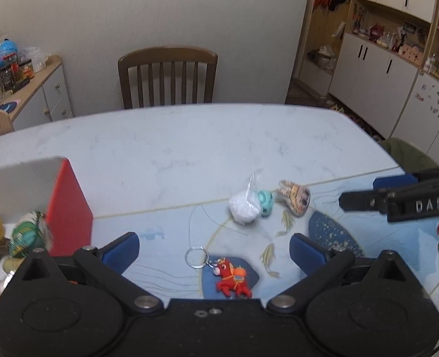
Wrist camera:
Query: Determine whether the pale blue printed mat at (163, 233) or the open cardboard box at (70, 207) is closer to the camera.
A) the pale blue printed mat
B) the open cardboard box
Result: B
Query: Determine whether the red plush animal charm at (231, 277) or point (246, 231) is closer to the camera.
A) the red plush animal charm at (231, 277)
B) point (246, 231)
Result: A
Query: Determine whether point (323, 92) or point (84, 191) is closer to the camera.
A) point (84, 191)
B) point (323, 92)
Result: A
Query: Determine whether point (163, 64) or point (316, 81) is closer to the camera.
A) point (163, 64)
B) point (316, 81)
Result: A
